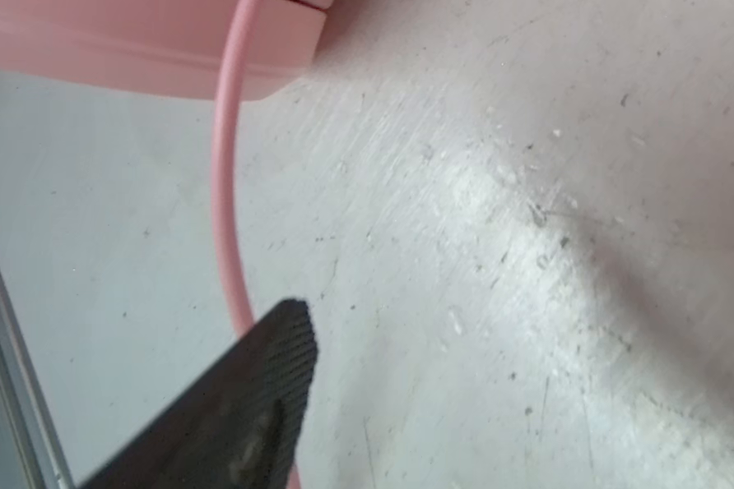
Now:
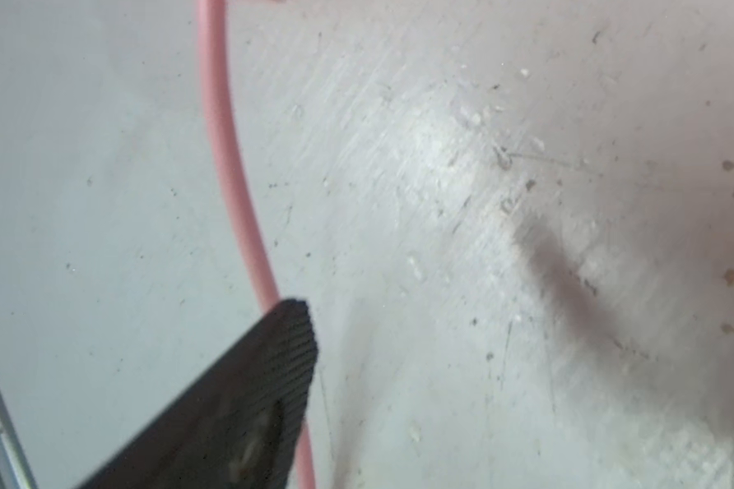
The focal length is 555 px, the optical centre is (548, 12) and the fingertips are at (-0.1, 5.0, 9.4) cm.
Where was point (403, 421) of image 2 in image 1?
[446, 475]
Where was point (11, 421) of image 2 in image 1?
[68, 466]
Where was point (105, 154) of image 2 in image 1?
[161, 207]
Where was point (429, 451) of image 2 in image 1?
out of view
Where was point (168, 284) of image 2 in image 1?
[219, 334]
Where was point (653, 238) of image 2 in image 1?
[684, 296]
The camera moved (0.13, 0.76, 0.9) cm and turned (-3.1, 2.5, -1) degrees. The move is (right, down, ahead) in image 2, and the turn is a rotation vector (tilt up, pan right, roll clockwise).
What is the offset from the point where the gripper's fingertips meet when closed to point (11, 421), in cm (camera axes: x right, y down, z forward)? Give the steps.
Match in image 1: (68, 466)
Lens distortion: small
With the camera's turn undone = (68, 466) rotated by (3.1, -2.5, 1) degrees = (38, 426)
Shift in x = 38 - 11 = 27 px
Pixels from centre = 38 - 548 = -510 px
Depth = (focal length * move right - pixels from centre * move ahead) / shift = (555 * 0.13 - (-510) * 0.9) / 27 = (72.15 - (-459)) / 27 = 531.15 / 27 = 19.7 cm
Right of the camera ≈ -19.1 cm
Down from the camera ≈ 13.7 cm
Offset = (right, down, depth) - fingertips = (-19.1, 13.7, 19.7) - (-0.1, 5.0, 9.4) = (-19.0, 8.7, 10.3) cm
Would closing now pinch that exact spot? no
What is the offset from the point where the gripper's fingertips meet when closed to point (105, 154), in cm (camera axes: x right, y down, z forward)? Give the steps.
Match in image 1: (161, 207)
Lens distortion: small
With the camera's turn undone = (161, 207) rotated by (3.1, -2.5, 1) degrees = (128, 172)
Shift in x = 128 - 105 = 23 px
Pixels from centre = 128 - 548 = -420 px
Depth = (focal length * move right - pixels from centre * move ahead) / shift = (555 * 0.13 - (-420) * 0.9) / 23 = (72.15 - (-378)) / 23 = 450.15 / 23 = 19.6 cm
Right of the camera ≈ -15.6 cm
Down from the camera ≈ 4.7 cm
Offset = (right, down, depth) - fingertips = (-15.6, 4.7, 19.6) - (-0.1, 5.0, 9.4) = (-15.5, -0.3, 10.2) cm
Would closing now pinch that exact spot? no
